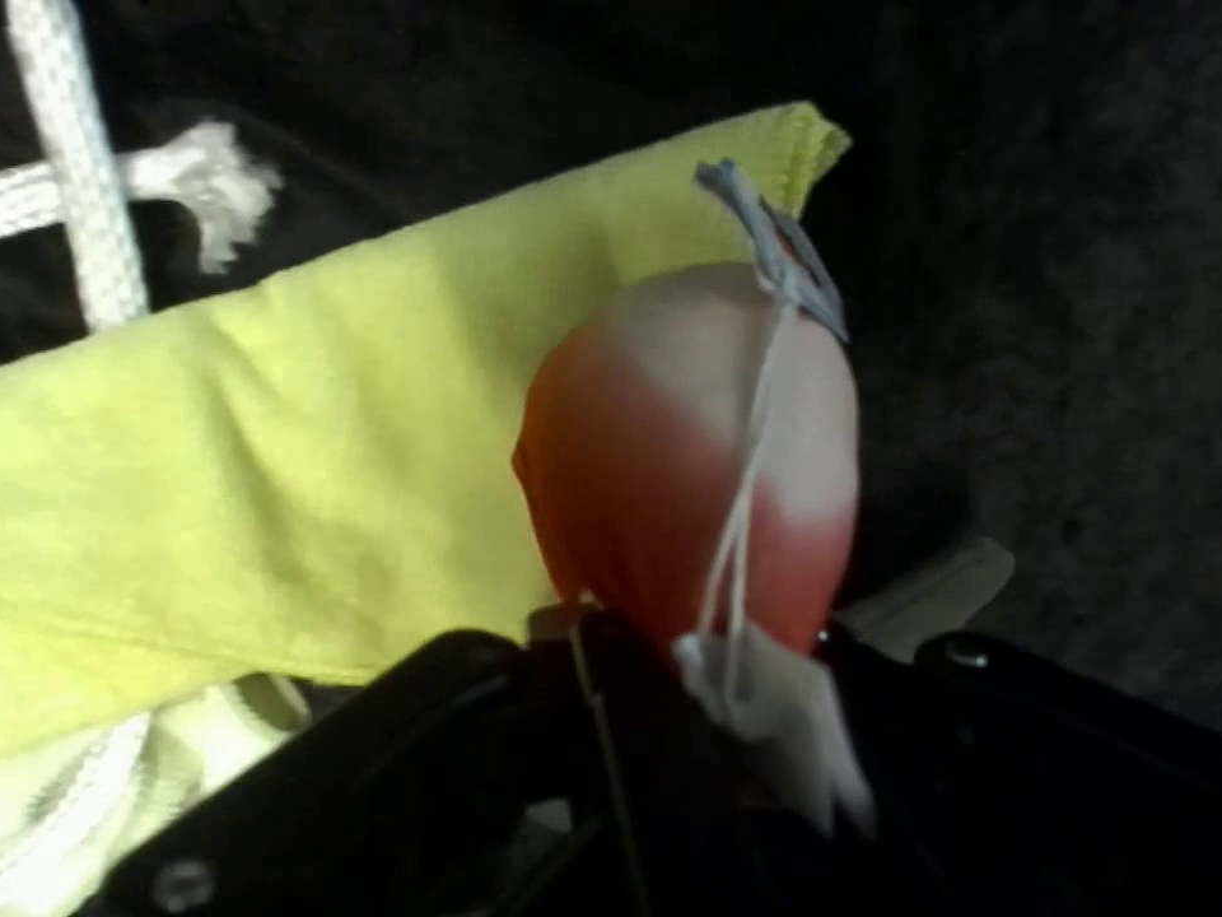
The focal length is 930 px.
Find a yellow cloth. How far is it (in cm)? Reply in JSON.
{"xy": [200, 501], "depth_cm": 19.3}
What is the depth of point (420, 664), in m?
0.118
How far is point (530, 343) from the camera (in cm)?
20.5
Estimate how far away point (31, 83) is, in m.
0.197
